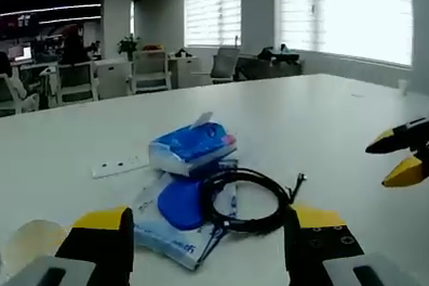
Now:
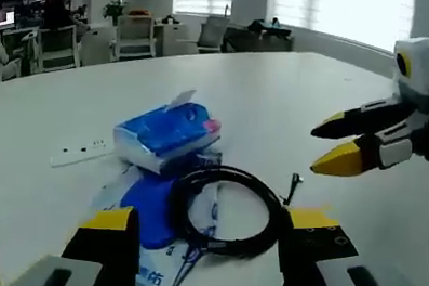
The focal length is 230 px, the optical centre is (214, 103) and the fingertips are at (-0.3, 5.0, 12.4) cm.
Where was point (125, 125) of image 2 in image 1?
[159, 140]
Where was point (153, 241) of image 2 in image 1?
[187, 224]
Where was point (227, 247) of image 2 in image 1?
[245, 225]
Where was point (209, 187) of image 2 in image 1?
[228, 186]
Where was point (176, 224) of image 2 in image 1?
[204, 212]
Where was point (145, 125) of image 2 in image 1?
[175, 139]
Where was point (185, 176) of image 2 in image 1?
[209, 177]
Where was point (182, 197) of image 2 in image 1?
[207, 194]
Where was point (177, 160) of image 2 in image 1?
[202, 167]
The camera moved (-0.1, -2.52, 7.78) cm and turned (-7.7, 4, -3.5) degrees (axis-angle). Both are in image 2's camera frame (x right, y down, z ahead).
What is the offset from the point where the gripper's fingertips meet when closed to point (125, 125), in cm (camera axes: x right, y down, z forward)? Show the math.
In image 1: (159, 140)
Lens distortion: small
With the camera's turn undone = (159, 140) rotated by (7.7, -4, 3.5) degrees = (141, 105)
Shift in y = 105 - 125 = -20 px
Pixels from centre = 105 - 103 = 2 px
Depth = (focal length * move down - pixels from centre * move ahead) / shift = (230 * (-2.52) - 2 * 7.78) / (-20) = (-579.6 - 15.56) / (-20) = -595.16 / (-20) = 29.8 cm
Right of the camera: about -12.2 cm
Down from the camera: about 2.9 cm
Offset = (right, down, depth) - fingertips = (-12.2, 2.9, 29.8) - (-0.3, 5.0, 12.4) = (-11.9, -2.1, 17.4) cm
Between the fingers? no
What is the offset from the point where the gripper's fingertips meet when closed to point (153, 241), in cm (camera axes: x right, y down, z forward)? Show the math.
In image 1: (187, 224)
Lens distortion: too large to triangulate
Depth by eye: about 19.2 cm
Right of the camera: about -6.0 cm
Down from the camera: about 13.5 cm
Offset = (right, down, depth) - fingertips = (-6.0, 13.5, 19.2) - (-0.3, 5.0, 12.4) = (-5.7, 8.5, 6.8) cm
Between the fingers? no
